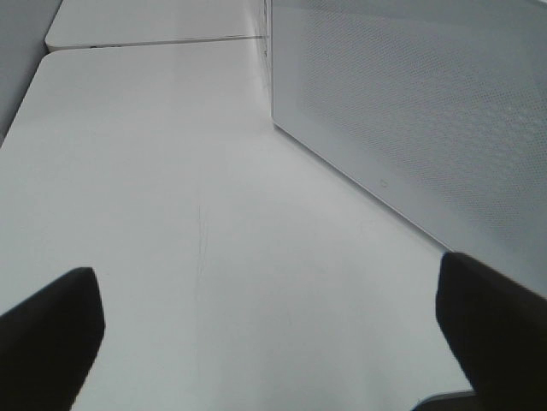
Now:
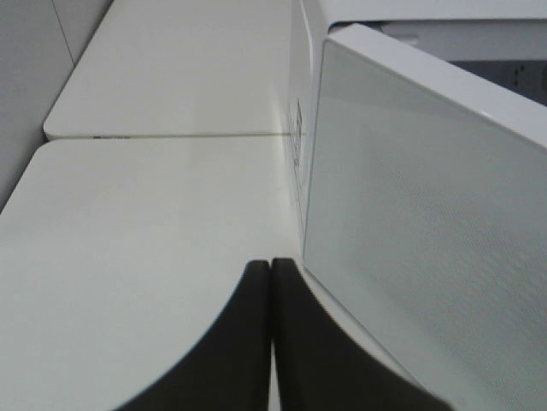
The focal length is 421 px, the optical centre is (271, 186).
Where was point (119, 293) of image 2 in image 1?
[128, 152]
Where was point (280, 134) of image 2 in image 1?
[253, 37]
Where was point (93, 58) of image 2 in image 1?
out of view
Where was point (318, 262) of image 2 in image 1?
[283, 116]
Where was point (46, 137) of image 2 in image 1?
[48, 49]
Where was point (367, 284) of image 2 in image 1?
[318, 118]
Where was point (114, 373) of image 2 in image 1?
[132, 200]
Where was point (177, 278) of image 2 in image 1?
[173, 141]
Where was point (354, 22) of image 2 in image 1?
out of view
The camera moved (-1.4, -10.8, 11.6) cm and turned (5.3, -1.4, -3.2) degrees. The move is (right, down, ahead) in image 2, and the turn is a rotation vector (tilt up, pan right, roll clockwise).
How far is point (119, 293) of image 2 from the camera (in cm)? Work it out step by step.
Match in image 1: (128, 152)
Lens distortion: small
Corrected for the turn = (128, 152) rotated by (-5.3, 1.4, 3.2) degrees = (141, 184)
Shift in y = 184 - 293 = -109 px
Pixels from centre = 184 - 186 = -2 px
Depth = (focal length * move down - pixels from centre * move ahead) / shift = (421 * (-10.8) - (-2) * 11.6) / (-109) = (-4546.8 - (-23.2)) / (-109) = -4523.6 / (-109) = 41.5 cm
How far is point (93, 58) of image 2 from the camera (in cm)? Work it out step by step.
Match in image 1: out of view, so can't triangulate
Depth by eye ~ 78.4 cm
